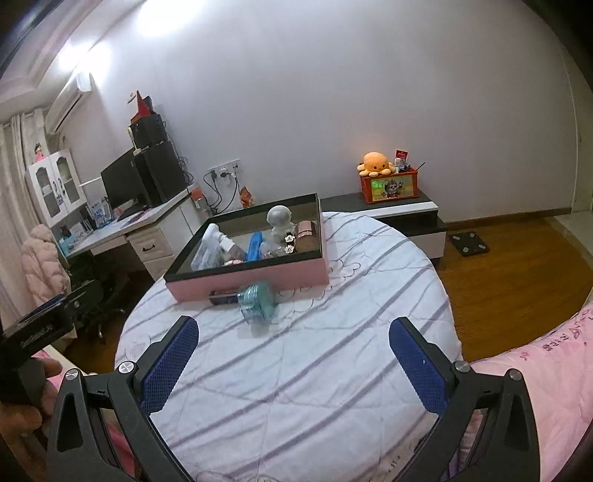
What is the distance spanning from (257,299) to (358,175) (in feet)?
4.266

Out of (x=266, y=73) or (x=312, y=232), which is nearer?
(x=312, y=232)

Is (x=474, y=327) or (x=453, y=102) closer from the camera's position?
(x=474, y=327)

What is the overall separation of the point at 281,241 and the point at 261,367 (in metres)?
0.269

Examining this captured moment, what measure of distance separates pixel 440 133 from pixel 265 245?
4.775ft

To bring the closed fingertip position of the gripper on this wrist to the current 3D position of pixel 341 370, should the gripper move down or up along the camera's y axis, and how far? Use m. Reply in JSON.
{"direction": "down", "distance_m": 0.084}

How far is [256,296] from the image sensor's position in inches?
11.25

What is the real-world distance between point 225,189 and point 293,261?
134.4 centimetres

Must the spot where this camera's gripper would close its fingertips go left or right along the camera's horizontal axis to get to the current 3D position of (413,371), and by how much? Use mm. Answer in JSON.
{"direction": "right", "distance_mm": 51}

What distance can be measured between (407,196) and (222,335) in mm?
1255

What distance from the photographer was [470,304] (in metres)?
0.917

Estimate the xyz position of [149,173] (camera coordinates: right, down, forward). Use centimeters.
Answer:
(-86.7, -48.6, 113.1)

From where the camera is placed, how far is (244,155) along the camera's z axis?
136.5 centimetres

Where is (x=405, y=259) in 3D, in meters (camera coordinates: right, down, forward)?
(0.175, 0.008, 0.324)

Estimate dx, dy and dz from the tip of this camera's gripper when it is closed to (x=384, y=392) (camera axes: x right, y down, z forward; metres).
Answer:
(0.086, 0.094, 0.045)

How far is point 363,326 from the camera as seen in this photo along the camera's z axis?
0.822 feet

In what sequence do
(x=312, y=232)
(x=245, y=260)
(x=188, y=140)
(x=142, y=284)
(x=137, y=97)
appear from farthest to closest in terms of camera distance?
(x=142, y=284) → (x=188, y=140) → (x=137, y=97) → (x=245, y=260) → (x=312, y=232)

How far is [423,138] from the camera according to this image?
1.154 m

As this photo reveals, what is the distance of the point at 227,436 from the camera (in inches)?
6.66

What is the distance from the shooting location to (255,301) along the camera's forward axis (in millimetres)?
286

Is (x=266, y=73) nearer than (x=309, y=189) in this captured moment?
Yes

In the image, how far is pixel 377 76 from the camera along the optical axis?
98.8 cm

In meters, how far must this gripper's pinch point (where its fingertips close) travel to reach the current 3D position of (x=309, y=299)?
0.189

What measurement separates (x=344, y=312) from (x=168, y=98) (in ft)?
5.603

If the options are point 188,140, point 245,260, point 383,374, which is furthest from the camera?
point 188,140

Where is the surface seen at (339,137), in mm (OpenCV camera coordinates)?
(287, -708, 1245)

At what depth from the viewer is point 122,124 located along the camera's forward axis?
1226 millimetres
